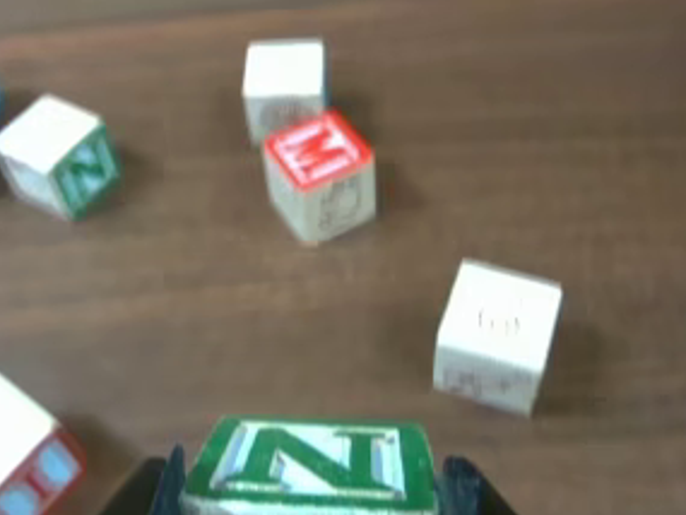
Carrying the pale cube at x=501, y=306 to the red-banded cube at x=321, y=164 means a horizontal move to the left in the frame.
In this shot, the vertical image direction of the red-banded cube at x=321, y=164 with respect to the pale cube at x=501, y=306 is up.
